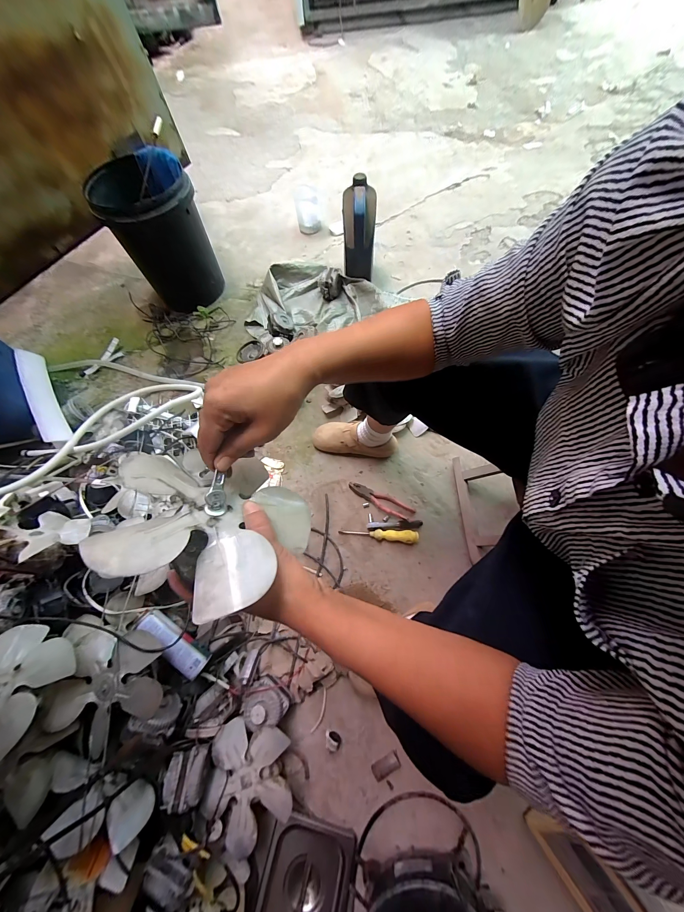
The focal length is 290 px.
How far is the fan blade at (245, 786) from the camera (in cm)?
54.1
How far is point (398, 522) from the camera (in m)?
0.754
